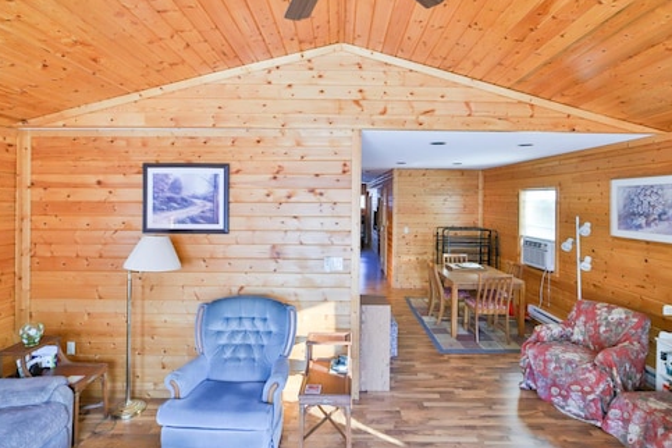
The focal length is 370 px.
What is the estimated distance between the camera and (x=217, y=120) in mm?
3237

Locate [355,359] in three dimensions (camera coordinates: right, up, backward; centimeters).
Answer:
(18, -119, -343)

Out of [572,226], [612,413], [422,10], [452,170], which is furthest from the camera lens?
[452,170]

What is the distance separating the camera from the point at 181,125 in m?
3.24

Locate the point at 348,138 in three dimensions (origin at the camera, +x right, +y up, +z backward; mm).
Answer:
(113, 776, -3286)

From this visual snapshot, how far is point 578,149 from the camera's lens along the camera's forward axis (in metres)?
4.31

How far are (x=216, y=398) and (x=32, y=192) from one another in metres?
2.52

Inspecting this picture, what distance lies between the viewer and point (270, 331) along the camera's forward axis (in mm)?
3025

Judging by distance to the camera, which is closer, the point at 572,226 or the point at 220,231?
the point at 220,231

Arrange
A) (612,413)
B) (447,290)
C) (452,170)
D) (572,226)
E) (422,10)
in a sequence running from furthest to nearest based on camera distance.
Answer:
(452,170) > (447,290) > (572,226) > (612,413) > (422,10)

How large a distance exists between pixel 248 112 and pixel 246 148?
0.32 m

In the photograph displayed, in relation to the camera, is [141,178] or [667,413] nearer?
[667,413]

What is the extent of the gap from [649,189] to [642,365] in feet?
5.21

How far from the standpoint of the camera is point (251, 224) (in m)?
3.36

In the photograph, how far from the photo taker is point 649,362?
358 cm

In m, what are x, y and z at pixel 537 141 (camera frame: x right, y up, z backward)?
(2.06, 0.85, -3.73)

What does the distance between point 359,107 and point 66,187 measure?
8.96 feet

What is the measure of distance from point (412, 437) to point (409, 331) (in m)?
2.27

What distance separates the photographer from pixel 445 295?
5594mm

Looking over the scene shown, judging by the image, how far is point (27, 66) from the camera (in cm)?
233

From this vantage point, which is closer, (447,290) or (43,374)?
(43,374)

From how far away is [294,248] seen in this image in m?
3.37

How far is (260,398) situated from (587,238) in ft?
13.2
